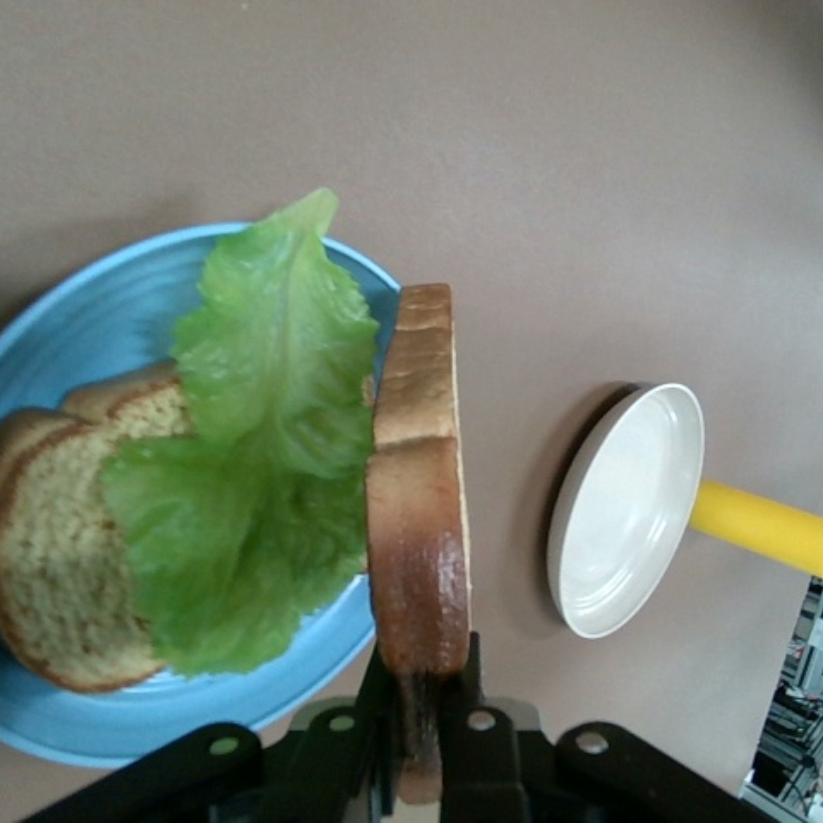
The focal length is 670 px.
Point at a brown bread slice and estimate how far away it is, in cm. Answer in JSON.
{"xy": [62, 549], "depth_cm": 20.4}
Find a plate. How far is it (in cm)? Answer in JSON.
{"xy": [18, 703], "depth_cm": 21.1}
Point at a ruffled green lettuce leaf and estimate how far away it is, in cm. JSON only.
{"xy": [258, 465], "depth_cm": 23.1}
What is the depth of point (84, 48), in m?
0.188
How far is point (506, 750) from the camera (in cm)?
10.8
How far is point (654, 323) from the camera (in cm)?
49.0
